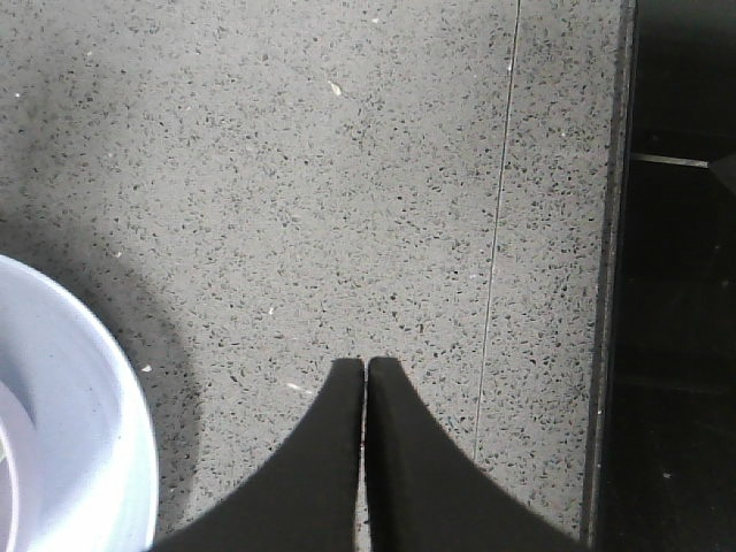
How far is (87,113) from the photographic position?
0.299 metres

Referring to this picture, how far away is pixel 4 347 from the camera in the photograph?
10.89 inches

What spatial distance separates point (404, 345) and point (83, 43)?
234 millimetres

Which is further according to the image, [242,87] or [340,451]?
[242,87]

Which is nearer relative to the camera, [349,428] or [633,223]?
[349,428]

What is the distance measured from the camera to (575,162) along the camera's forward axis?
0.297m

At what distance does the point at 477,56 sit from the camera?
30.4 centimetres

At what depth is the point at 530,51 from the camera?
0.304 meters

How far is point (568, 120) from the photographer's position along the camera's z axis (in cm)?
30.0

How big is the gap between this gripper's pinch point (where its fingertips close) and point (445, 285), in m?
0.174

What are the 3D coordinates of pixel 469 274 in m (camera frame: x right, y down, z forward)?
(0.051, 0.008, 0.290)

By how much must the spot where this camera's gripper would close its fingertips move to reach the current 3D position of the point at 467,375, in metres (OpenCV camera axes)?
(0.049, 0.028, 0.164)

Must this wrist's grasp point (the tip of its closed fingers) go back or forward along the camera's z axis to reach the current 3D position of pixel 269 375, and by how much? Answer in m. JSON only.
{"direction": "forward", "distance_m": 0.163}

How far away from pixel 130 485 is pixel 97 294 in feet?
0.308

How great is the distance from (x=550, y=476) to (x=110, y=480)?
0.690 ft

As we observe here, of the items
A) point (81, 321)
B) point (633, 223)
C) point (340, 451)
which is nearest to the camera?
point (340, 451)

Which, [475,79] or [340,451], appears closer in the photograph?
[340,451]

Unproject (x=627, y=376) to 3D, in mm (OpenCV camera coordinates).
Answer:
(126, 57, 280)

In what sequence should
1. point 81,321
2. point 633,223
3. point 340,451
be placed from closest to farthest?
1. point 340,451
2. point 81,321
3. point 633,223

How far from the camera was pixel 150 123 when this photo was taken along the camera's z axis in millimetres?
299

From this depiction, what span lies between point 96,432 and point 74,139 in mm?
149

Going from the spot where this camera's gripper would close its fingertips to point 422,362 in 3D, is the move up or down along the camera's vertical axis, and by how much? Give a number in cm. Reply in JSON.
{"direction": "down", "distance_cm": 2.2}

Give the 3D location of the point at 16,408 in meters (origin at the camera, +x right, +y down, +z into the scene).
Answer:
(-0.156, 0.066, 0.252)

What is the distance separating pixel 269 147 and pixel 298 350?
0.349 ft

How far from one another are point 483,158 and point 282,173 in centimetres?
10.5

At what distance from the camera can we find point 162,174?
29.6 cm

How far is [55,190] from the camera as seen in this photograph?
29.5 centimetres
